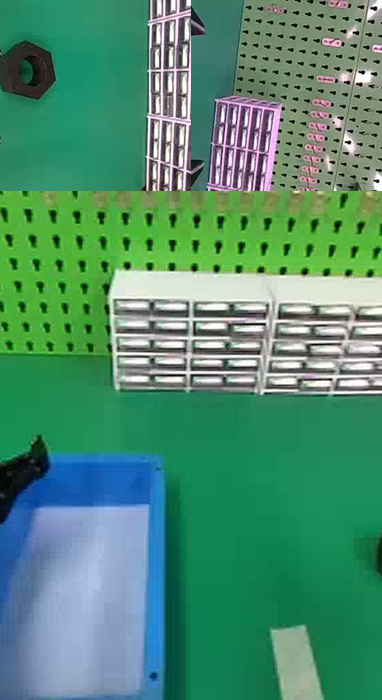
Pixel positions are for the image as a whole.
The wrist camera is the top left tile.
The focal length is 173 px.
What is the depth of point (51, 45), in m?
0.362
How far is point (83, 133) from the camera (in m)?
0.438
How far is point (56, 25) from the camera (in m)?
0.367
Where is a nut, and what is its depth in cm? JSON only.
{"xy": [46, 74], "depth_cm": 29.7}
